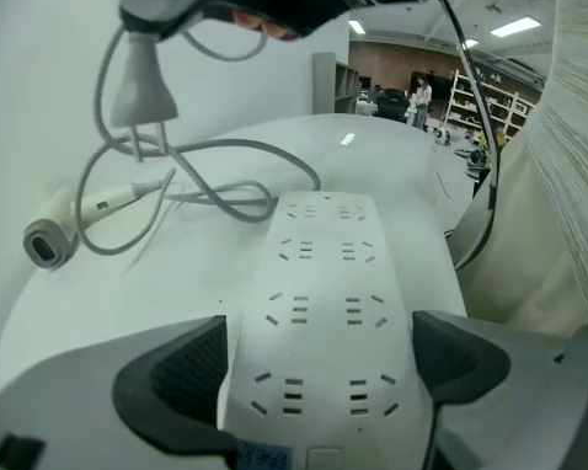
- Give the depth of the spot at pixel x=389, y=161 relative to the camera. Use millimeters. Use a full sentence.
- The estimated depth of the spot at pixel x=389, y=161 from the camera is 289mm.
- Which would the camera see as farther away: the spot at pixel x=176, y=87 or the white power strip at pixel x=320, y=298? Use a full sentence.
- Between the spot at pixel x=176, y=87 and the white power strip at pixel x=320, y=298, the one lying at greater depth is the spot at pixel x=176, y=87.
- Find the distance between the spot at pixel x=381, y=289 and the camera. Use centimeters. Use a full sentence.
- Along the camera's viewing axis, the spot at pixel x=381, y=289 is 10.5cm out.
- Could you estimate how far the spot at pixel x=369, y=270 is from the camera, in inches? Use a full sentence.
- From the viewpoint of this photo, the spot at pixel x=369, y=270 is 4.3in away.
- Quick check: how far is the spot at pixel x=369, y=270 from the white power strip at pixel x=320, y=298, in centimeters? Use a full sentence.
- The distance from the spot at pixel x=369, y=270 to the white power strip at pixel x=320, y=298 is 3.7cm.
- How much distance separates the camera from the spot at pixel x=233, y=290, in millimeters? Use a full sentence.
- Looking through the camera, the spot at pixel x=233, y=290 is about 142mm away.
